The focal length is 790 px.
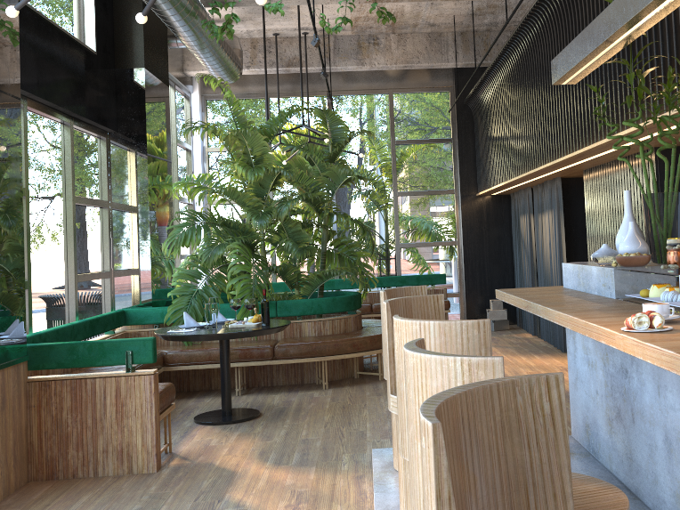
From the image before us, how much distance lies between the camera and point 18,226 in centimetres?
518

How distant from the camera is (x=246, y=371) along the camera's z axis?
8.11 meters

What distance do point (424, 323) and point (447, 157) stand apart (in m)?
9.99

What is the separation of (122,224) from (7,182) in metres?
3.20

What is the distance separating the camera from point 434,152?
487 inches

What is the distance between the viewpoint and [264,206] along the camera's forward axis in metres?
8.73

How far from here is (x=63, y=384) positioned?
5.24 meters

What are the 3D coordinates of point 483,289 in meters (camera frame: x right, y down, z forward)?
(2.22, 0.54, 12.14)

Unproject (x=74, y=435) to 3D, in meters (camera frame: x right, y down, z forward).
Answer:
(-1.65, 1.13, 5.25)

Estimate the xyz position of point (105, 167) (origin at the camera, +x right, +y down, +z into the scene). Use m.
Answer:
(-2.34, -0.88, 8.16)

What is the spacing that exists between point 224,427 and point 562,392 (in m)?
5.17

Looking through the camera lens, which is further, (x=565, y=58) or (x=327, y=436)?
(x=327, y=436)

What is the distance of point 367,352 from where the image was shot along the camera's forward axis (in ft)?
25.6

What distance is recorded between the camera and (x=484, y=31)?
1143 cm

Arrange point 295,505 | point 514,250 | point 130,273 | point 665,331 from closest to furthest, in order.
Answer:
point 665,331 < point 295,505 < point 130,273 < point 514,250

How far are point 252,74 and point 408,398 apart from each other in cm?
1042

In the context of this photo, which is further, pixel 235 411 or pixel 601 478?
pixel 235 411

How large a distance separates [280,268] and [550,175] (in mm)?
3118

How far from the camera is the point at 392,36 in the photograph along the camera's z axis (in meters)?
11.5

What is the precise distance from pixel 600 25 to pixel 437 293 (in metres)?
8.65

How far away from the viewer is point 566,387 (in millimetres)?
6999

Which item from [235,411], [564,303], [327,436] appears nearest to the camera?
[564,303]

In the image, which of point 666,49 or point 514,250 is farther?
point 514,250
